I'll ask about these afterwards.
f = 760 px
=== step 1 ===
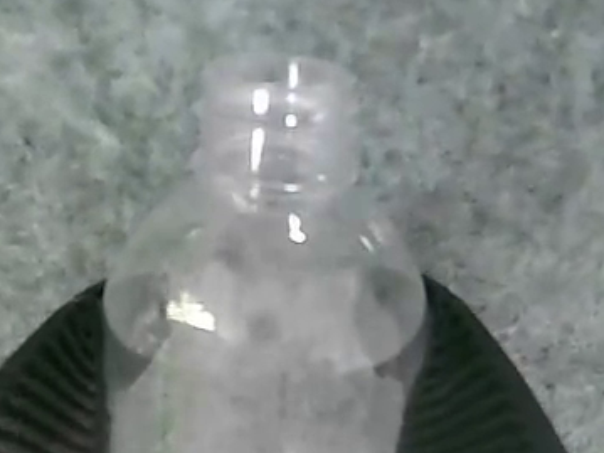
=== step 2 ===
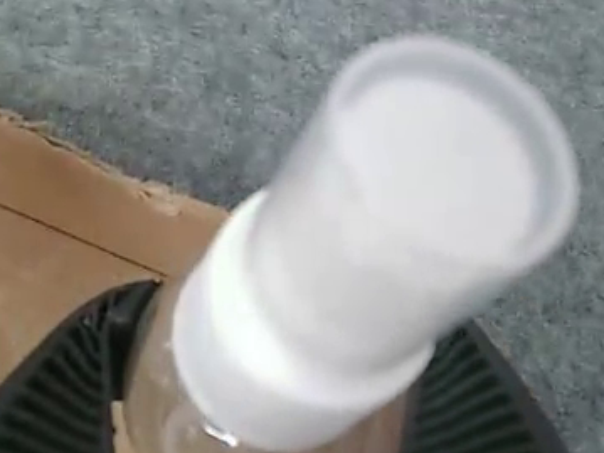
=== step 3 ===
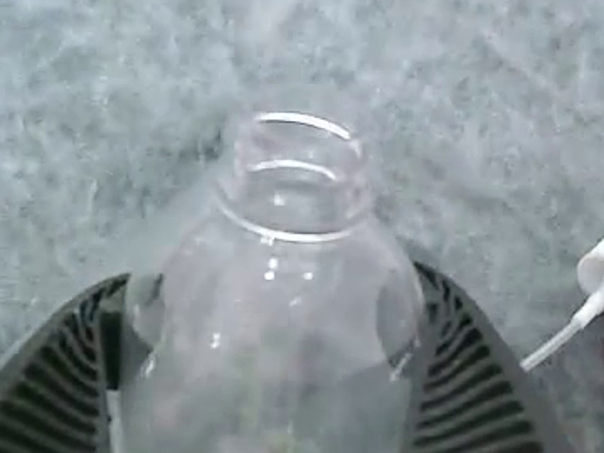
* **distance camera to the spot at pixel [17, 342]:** 19.0 centimeters.
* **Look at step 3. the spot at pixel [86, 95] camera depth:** 21.3 centimeters.
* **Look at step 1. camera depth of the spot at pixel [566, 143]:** 11.7 centimeters.
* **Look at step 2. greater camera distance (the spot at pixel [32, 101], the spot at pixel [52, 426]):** The spot at pixel [32, 101].
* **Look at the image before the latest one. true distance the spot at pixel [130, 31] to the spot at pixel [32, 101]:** 5.0 centimeters.
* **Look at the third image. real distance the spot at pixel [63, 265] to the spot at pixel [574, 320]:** 14.2 centimeters.
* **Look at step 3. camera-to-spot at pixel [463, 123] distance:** 23.9 centimeters.
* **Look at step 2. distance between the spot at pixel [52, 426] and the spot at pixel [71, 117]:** 22.5 centimeters.
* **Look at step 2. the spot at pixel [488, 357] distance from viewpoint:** 10.9 centimeters.
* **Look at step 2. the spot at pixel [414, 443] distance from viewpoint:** 9.8 centimeters.
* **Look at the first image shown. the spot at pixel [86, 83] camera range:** 10.9 centimeters.
